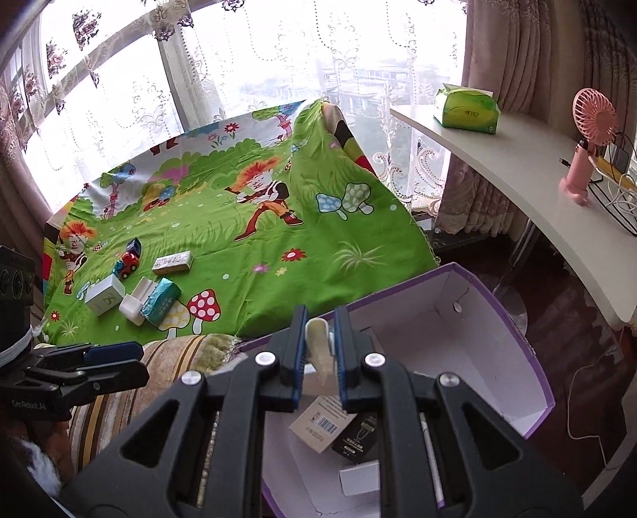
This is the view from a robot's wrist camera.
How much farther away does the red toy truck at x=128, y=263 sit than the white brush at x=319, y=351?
Around 26.9cm, I think.
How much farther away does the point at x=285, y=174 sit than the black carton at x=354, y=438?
Around 28.8cm, I think.
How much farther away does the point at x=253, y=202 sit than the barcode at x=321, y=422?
Around 24.5cm, I think.
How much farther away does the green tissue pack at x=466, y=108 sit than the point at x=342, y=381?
Around 30.4cm, I think.
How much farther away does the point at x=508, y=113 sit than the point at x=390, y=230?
Around 20.7cm, I think.
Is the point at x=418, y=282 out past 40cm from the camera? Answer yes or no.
No.
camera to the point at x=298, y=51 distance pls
It's about 55.3cm away.
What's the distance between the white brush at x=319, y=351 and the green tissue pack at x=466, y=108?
Around 52.0cm.
